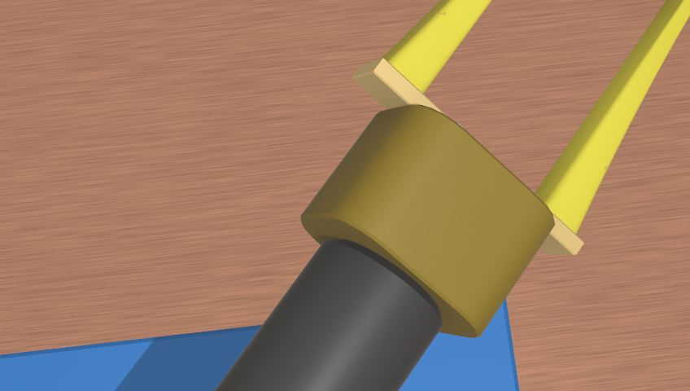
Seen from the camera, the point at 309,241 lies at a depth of 139.5 cm.
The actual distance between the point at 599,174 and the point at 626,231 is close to 102.7 cm.
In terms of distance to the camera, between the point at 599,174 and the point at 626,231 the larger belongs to the point at 626,231.
